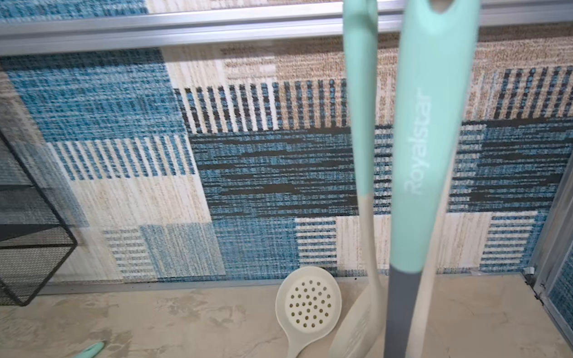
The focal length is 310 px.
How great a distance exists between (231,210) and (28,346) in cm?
36.2

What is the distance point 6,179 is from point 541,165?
82.3cm

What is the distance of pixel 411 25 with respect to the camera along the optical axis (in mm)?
90

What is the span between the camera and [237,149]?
18.63 inches

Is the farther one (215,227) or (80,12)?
(215,227)

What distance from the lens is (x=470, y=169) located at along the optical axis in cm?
43.3

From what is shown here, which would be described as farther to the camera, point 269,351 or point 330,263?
point 330,263

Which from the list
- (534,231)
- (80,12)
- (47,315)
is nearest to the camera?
(80,12)

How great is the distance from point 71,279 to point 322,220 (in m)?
0.501

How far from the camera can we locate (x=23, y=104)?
1.576ft

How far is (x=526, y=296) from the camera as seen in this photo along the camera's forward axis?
0.430 m

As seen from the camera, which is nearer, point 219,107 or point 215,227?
point 219,107

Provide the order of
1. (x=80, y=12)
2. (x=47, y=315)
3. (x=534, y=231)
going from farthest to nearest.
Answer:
(x=47, y=315)
(x=534, y=231)
(x=80, y=12)

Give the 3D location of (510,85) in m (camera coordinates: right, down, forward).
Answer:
(0.291, -0.112, 0.376)

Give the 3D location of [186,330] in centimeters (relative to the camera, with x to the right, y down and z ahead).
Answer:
(-15.2, 22.2, 47.7)

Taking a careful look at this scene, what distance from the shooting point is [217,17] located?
363mm

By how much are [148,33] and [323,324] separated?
1.353ft

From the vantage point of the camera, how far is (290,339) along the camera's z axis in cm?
42.6

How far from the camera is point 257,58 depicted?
0.412 metres

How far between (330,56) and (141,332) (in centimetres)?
47.2

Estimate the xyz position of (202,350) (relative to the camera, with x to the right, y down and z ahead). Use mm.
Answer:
(-121, 237, 444)

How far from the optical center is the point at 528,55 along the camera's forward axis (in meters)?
0.358

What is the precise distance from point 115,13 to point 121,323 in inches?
16.40
